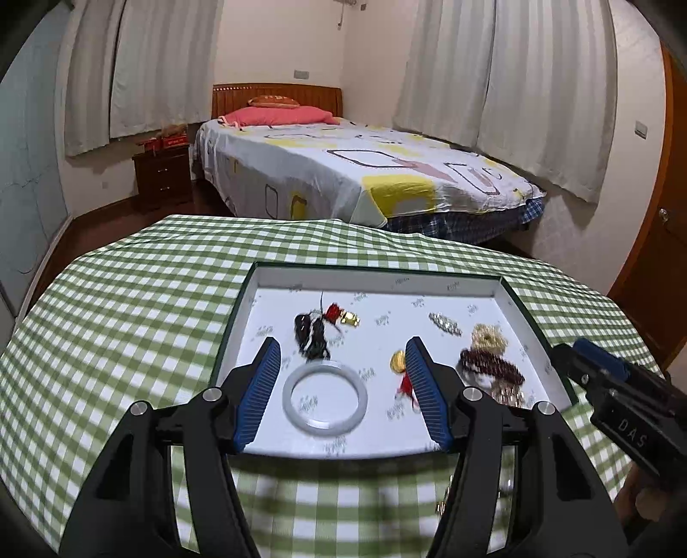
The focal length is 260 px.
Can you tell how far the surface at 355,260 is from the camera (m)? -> 0.360 m
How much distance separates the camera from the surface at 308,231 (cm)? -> 42.7 cm
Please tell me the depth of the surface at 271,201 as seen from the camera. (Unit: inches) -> 30.7 in
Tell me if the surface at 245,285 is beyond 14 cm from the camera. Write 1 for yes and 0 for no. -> 1
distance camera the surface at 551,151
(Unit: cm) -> 102.3 cm
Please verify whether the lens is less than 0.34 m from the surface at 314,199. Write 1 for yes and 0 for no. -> 0
